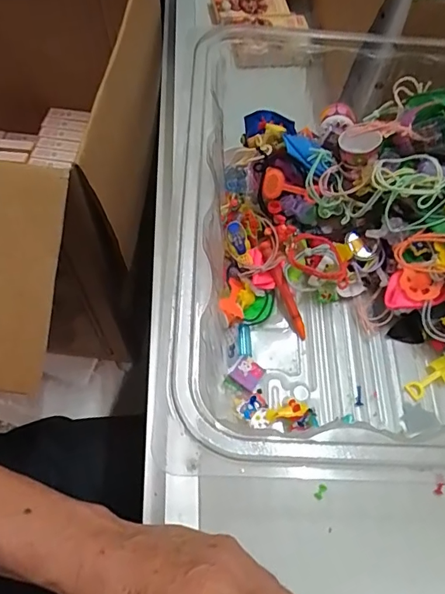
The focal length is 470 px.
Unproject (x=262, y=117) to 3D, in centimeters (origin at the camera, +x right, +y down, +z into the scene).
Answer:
(3.7, -16.8, 42.9)

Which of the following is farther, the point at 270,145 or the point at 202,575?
the point at 270,145

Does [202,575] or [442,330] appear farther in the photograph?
[442,330]

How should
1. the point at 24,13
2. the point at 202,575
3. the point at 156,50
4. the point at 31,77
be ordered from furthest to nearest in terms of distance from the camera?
the point at 31,77 > the point at 24,13 > the point at 156,50 > the point at 202,575

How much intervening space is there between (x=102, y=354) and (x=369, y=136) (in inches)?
21.44

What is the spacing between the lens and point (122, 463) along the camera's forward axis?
0.497 m

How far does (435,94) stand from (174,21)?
401mm

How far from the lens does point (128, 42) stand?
45.5 centimetres

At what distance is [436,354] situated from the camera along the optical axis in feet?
1.288

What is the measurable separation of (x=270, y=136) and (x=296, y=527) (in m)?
0.314

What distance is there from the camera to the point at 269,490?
1.142 ft

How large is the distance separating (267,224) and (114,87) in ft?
0.636

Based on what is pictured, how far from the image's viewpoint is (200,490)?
1.126 feet

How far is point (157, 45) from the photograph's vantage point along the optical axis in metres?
0.576

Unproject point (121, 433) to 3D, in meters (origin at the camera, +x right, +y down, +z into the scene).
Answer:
(-0.111, 0.150, 0.521)

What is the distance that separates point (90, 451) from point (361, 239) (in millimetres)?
350

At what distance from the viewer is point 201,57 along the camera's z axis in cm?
37.8

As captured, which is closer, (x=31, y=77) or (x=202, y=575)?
(x=202, y=575)

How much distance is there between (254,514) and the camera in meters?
0.344

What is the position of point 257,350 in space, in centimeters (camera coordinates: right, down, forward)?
(2.9, 4.5, 39.3)

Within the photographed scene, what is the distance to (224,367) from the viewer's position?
0.382m

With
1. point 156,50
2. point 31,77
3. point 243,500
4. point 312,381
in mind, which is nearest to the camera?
point 243,500

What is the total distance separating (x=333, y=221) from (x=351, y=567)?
0.876 ft
